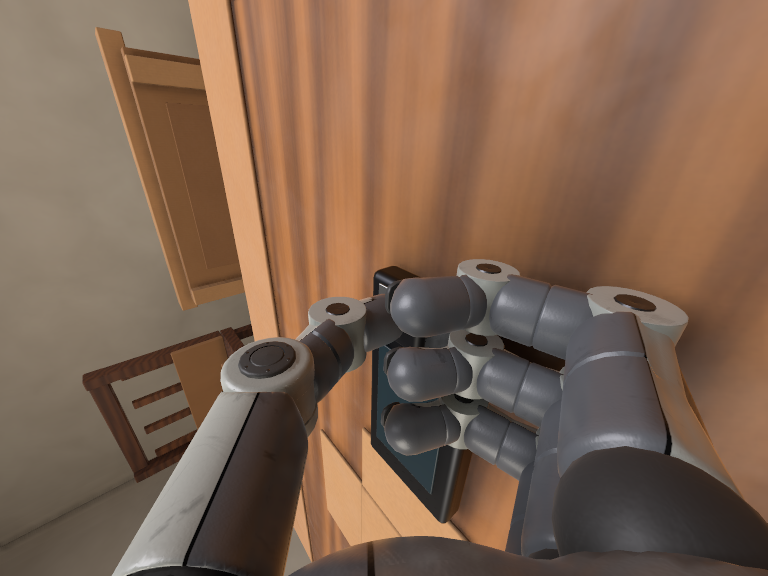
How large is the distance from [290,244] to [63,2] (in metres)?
2.275

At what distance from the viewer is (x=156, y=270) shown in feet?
6.870

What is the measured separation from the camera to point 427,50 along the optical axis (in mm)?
136

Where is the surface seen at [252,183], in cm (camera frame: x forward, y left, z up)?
(33.0, 14.4, 11.4)

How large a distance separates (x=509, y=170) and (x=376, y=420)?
191 millimetres

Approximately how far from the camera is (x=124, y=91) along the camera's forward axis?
1.282 metres

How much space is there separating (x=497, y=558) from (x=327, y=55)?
23.9cm

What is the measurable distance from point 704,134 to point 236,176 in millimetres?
398

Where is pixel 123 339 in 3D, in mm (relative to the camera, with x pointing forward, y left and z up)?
(2112, 1818, -359)

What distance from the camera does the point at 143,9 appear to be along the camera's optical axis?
1631mm

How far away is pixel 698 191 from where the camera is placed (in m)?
0.085

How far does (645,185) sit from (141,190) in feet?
8.113

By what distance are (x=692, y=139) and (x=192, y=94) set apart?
1.823m

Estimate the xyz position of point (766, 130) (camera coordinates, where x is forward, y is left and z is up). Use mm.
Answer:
(74, -93, 38)

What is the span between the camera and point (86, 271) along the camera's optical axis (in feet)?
6.095

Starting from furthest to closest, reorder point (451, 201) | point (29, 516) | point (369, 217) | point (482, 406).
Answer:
point (29, 516) > point (369, 217) > point (451, 201) > point (482, 406)

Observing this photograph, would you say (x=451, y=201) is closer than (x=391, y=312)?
No

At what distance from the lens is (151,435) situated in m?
2.478

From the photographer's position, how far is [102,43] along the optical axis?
1.197 metres

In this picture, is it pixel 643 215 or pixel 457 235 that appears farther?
pixel 457 235

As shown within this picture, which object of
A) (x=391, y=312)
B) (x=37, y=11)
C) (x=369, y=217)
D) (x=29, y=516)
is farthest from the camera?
(x=29, y=516)

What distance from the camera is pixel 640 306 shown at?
0.082m
